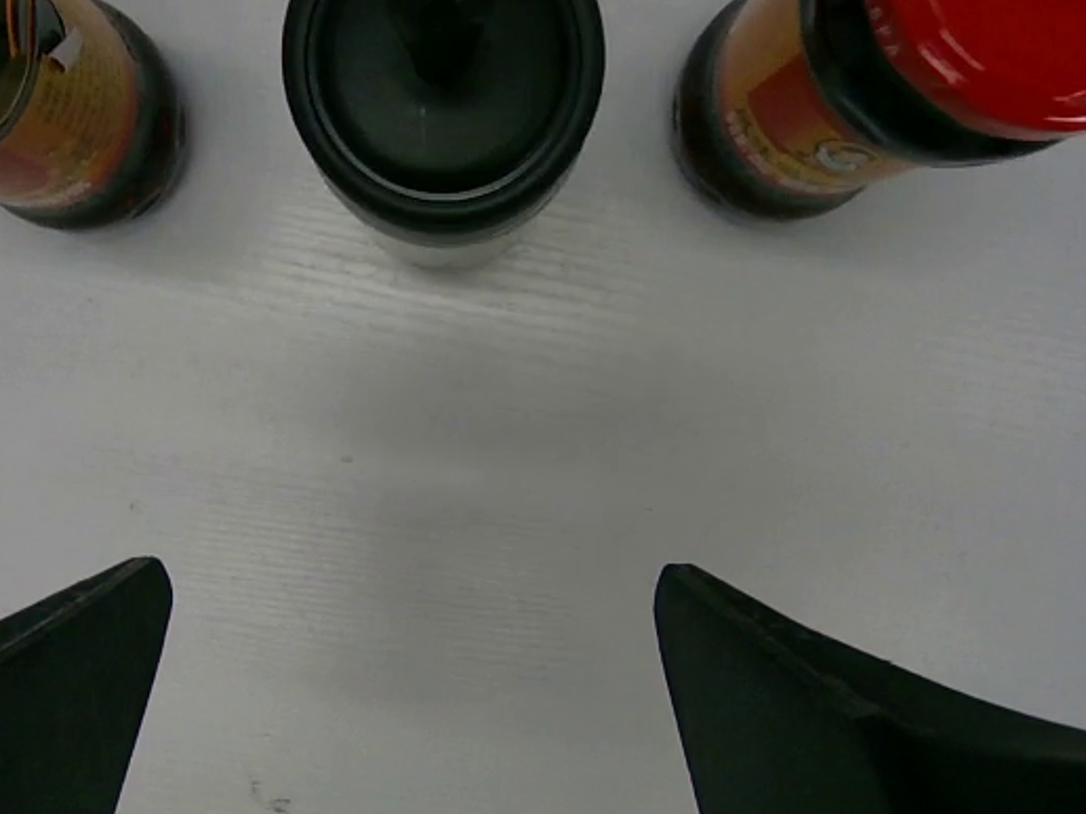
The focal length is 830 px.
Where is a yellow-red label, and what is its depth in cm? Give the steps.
Location: (790, 135)
Opposite edges: (741, 14), (842, 191)
Size in the image = √((842 − 741)² + (191 − 14)²) = 204 px
Real size ≈ 5.0 cm
Distance = focal length × real size ÷ size in the image = 830 × 5.0 ÷ 204 = 20.3 cm
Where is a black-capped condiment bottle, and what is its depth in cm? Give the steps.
Location: (443, 83)
Opposite edges: (293, 116), (592, 116)
Size in the image = 592 − 293 = 299 px
Real size ≈ 5.7 cm
Distance = focal length × real size ÷ size in the image = 830 × 5.7 ÷ 299 = 15.8 cm
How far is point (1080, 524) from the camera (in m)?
0.280
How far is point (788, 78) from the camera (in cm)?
17.6
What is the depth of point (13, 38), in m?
0.149
